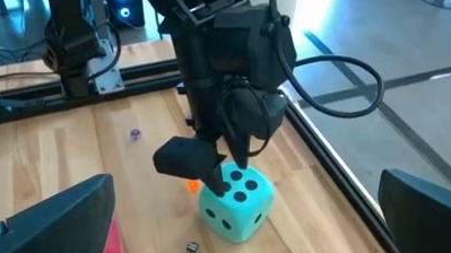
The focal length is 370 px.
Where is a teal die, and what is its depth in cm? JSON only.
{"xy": [234, 212], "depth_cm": 47.8}
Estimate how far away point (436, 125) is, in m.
1.995
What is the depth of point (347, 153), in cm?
181.9
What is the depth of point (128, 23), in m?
2.548
